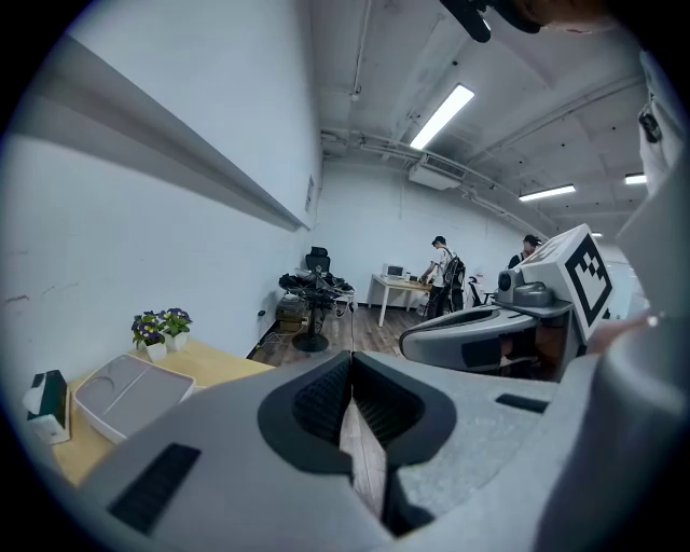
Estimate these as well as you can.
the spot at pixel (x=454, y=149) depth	7 ft
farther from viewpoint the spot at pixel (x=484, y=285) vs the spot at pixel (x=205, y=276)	The spot at pixel (x=484, y=285)
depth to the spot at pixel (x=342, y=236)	10 ft
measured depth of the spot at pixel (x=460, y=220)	11 ft
